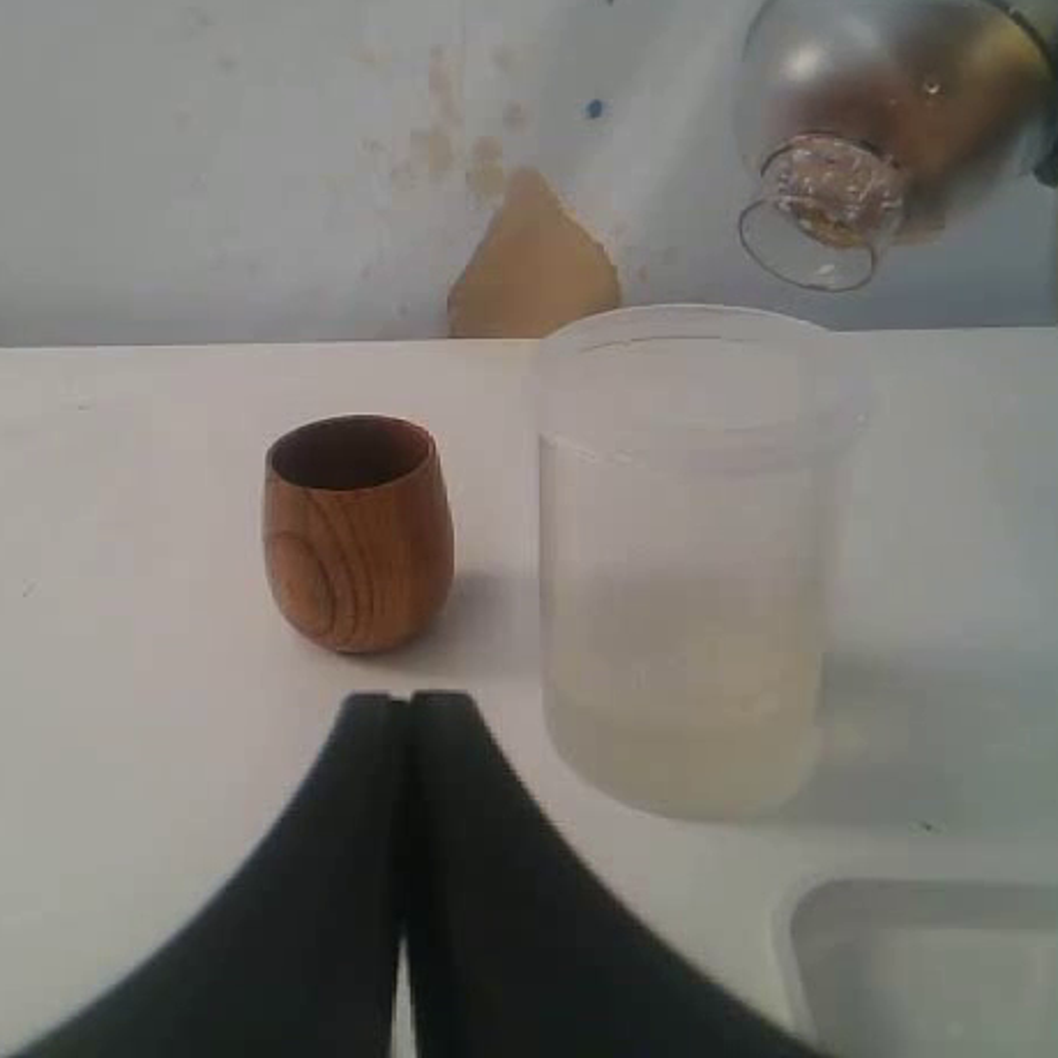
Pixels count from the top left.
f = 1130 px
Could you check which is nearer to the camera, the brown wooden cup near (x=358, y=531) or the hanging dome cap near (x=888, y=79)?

The hanging dome cap

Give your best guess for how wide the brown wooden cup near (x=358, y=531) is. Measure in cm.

7.1 cm

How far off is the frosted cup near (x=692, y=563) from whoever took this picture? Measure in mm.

318 mm

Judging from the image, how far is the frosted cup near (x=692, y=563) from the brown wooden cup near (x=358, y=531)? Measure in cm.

12.8 cm

